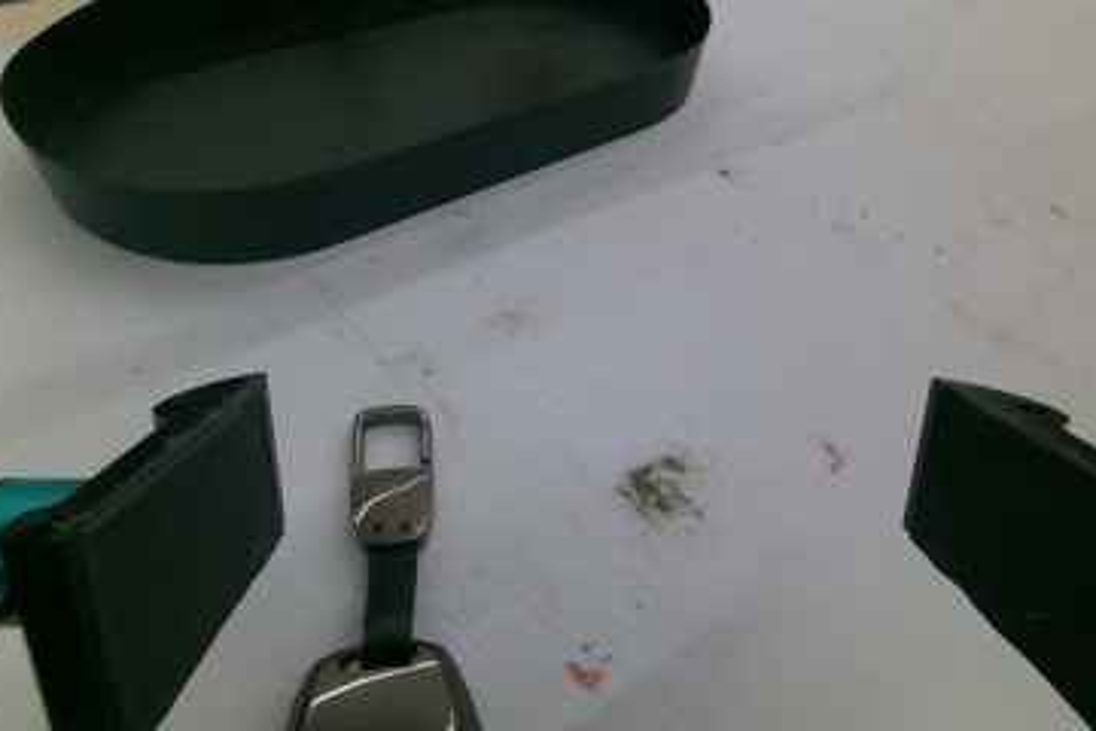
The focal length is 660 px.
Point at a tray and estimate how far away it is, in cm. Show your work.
Location: (339, 138)
Edges: (16, 132), (634, 132)
Span in the image = 634 - 16 = 618 px
Physical span ≈ 23.7 cm
Depth = focal length × physical span / span in the image = 660 × 23.7 / 618 = 25.3 cm
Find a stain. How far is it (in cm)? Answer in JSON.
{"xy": [659, 482], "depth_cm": 18.6}
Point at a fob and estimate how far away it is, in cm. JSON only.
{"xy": [385, 610], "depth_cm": 14.6}
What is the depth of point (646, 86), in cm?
27.7
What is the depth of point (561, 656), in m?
0.155
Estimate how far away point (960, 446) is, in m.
0.085
